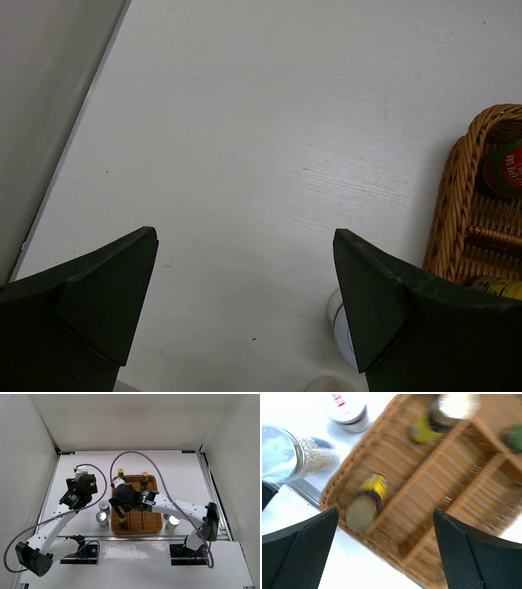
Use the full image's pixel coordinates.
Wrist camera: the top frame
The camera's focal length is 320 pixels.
how far away is the tray located at column 451, row 196 from the camera in this shot
(Unit: mm) -> 293 millimeters
Need the closer of the point at column 79, row 54 and the point at column 300, row 153 to the camera. -> the point at column 300, row 153
The point at column 256, row 125 is how far from the camera? (Unit: mm) -> 387 millimeters
Which is more close to camera, the point at column 182, row 35 or the point at column 202, row 321? -> the point at column 202, row 321
Camera-to-point at column 239, row 272 range? (Unit: mm) -> 359 millimeters
